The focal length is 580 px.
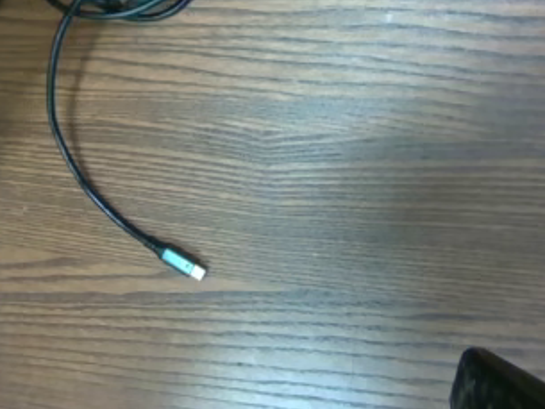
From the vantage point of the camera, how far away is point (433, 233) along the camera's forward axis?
0.323 meters

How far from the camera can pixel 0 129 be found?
0.369 metres

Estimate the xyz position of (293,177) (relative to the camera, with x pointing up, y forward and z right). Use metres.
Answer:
(0.016, 0.333, 0.011)

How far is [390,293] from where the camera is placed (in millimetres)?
335

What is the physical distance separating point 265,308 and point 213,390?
2.67 inches

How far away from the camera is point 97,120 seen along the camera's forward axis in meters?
0.352

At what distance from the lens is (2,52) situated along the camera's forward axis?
1.174 feet

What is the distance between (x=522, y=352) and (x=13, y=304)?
320mm

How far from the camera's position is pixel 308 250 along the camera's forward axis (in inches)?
13.38

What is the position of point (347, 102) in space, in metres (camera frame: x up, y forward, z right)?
(0.055, 0.317, 0.039)

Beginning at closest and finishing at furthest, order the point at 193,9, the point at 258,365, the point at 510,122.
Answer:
the point at 510,122 → the point at 193,9 → the point at 258,365

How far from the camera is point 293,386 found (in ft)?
1.181

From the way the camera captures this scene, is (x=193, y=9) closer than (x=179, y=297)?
Yes

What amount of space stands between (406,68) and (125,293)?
8.61 inches

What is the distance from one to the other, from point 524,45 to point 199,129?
0.173 metres

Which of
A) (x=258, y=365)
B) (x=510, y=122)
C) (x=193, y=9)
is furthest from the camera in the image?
(x=258, y=365)

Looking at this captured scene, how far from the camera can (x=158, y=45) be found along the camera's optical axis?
13.14 inches

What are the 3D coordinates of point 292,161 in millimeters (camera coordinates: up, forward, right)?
(25, 331, 10)

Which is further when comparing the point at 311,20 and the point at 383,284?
the point at 383,284

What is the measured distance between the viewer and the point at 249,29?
0.320 meters

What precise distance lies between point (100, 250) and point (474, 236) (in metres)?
0.222

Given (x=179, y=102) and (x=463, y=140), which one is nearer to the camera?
(x=463, y=140)
